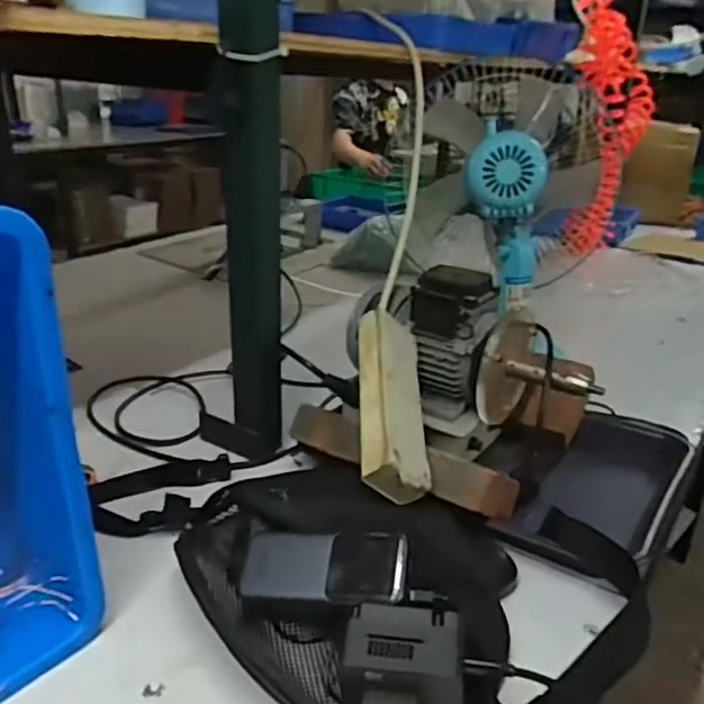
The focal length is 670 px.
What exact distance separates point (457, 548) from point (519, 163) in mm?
461

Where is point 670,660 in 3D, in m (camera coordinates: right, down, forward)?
(0.630, 0.610, 1.316)

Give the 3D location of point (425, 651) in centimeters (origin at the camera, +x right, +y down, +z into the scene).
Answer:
(4.5, 18.5, 41.1)

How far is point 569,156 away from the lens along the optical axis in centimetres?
152.7

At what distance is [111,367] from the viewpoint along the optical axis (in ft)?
4.662

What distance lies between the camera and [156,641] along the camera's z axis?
1.648 feet

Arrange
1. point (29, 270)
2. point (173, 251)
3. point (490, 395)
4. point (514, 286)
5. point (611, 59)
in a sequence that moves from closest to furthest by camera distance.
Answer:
point (29, 270) → point (490, 395) → point (514, 286) → point (611, 59) → point (173, 251)

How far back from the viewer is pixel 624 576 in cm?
50.5

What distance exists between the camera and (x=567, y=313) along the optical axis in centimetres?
130.5

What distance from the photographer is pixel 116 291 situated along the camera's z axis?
141.6cm

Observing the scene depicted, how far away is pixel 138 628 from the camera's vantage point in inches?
20.27

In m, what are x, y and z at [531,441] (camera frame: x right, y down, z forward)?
(0.187, 0.093, 0.692)

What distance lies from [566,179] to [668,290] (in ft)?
0.959

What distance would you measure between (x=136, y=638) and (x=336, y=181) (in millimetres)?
1638

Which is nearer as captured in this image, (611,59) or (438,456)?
(438,456)

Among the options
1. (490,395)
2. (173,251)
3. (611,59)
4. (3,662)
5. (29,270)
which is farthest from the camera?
(173,251)

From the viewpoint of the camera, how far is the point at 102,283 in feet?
4.627

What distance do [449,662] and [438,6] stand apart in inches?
32.15

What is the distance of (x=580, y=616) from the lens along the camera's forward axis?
0.533m

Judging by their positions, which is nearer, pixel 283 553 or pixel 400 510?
pixel 283 553

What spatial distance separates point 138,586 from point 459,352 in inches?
14.27

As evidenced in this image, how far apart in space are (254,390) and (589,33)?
43.86 inches

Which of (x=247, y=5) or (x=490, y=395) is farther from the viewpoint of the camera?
(x=490, y=395)
